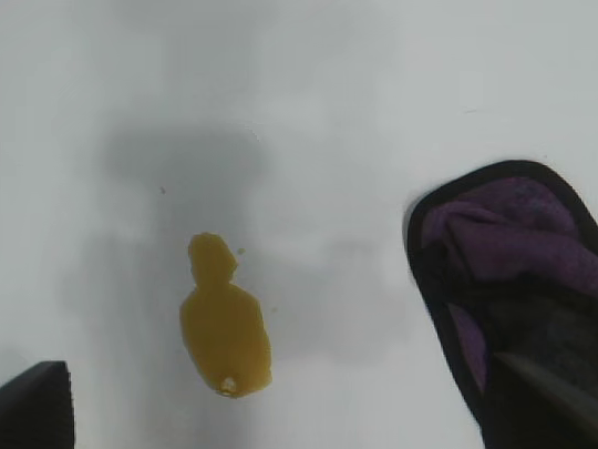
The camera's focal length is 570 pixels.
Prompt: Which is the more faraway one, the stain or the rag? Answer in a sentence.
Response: Between the stain and the rag, the more distant from the lens is the stain.

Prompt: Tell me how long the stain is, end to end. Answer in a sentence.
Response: In the real world, the longest dimension of the stain is about 8.8 cm.

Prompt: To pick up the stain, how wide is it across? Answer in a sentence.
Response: The width across the stain works out to 4.5 cm.

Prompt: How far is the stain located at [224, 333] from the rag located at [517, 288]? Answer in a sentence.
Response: The distance separating the stain and the rag is roughly 14.0 cm.

